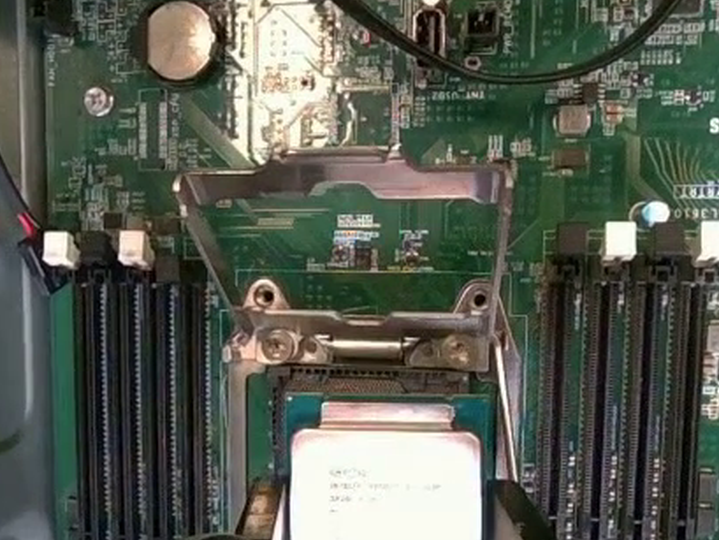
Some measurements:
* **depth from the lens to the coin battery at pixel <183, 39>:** 0.182 m
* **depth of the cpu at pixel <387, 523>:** 0.143 m
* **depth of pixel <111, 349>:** 0.186 m
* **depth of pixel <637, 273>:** 0.166 m
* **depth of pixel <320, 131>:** 0.183 m
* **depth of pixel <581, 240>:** 0.162 m
